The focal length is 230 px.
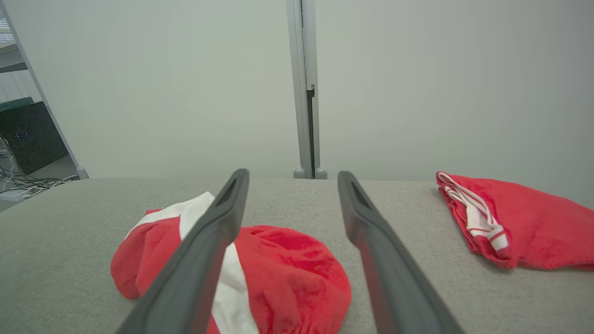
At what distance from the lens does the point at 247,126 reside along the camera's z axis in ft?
2.31

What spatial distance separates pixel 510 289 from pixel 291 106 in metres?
0.57

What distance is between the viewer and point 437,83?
1.799 feet

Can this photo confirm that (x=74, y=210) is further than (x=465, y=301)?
Yes

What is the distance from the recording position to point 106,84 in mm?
743

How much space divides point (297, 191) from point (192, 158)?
0.55 m

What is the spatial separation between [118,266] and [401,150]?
2.137ft

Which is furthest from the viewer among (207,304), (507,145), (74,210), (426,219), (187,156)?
(187,156)

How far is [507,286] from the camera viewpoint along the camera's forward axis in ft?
0.68

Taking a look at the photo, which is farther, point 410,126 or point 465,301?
point 410,126

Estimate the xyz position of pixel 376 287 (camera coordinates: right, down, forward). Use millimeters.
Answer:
(23, 36, 64)

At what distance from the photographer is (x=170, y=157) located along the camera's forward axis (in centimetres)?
82.0

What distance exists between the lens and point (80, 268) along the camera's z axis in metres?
0.26

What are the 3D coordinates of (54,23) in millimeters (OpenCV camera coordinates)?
(-778, -454, 682)

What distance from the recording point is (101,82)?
74.4cm

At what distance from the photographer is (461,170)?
62.7 centimetres

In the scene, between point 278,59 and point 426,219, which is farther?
point 278,59

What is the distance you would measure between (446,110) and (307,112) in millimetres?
362

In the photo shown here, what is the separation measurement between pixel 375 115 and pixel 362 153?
0.12 metres

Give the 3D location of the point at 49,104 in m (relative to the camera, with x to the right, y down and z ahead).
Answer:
(-0.951, -0.229, 0.832)

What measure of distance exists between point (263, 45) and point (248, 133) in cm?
25.5

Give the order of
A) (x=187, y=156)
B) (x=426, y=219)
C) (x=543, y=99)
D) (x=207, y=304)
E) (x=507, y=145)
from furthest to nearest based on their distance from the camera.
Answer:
(x=187, y=156) > (x=507, y=145) > (x=543, y=99) > (x=426, y=219) > (x=207, y=304)

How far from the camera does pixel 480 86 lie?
1.741 ft
